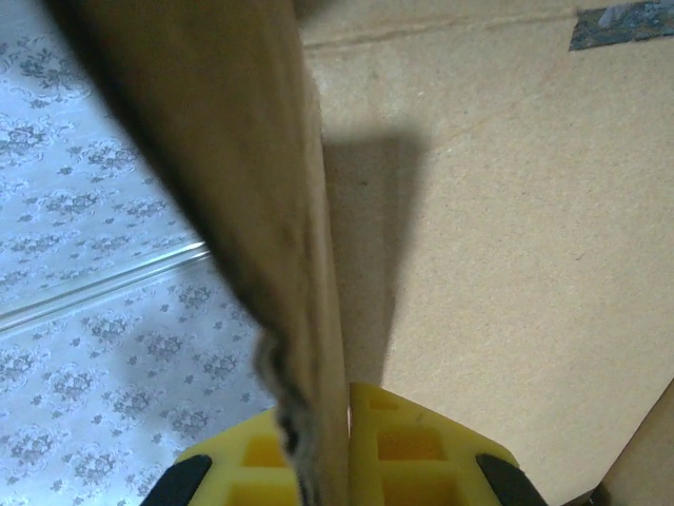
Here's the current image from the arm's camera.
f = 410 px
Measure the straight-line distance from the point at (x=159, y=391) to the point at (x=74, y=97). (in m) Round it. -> roughly 0.42 m
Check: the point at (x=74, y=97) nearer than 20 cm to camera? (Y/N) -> N
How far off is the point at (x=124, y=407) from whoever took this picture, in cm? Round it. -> It's 58 cm away.
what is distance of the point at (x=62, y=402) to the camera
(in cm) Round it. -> About 57 cm from the camera.
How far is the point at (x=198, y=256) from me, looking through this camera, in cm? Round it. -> Somewhere near 65 cm.
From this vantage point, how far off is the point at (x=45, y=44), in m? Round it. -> The depth is 0.29 m.
